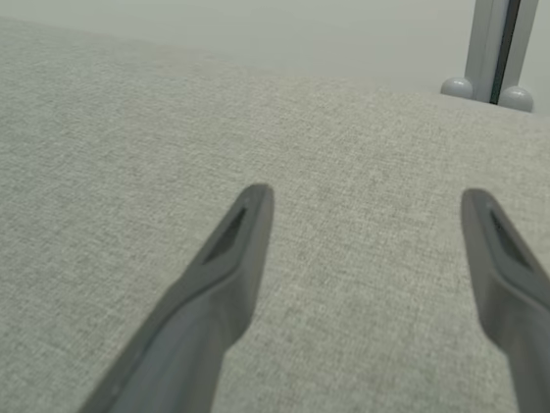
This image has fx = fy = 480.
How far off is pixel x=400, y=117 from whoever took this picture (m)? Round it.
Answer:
Estimated at 0.25 metres.
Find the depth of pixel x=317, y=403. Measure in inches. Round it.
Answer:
Around 5 inches.
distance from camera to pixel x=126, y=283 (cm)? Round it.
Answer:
Close to 17 centimetres.
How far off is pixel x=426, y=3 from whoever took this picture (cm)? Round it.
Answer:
49 centimetres.
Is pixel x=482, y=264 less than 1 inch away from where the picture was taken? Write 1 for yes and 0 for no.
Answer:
0
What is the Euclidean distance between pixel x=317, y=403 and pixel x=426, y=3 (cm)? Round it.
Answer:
It comes to 48 centimetres.
